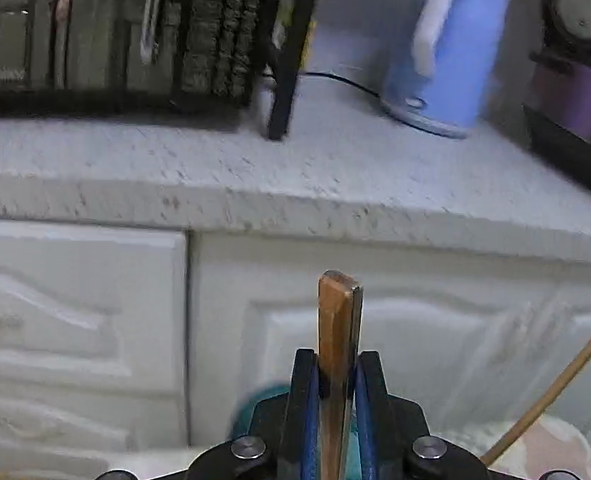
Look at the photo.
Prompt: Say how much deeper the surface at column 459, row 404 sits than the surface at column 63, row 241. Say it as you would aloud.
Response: Eleven inches.

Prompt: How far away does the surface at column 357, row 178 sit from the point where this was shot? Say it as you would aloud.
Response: Fifteen inches.

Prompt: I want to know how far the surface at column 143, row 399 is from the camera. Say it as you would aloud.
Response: Eighteen inches.

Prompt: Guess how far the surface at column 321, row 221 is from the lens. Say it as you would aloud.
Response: Fourteen inches.

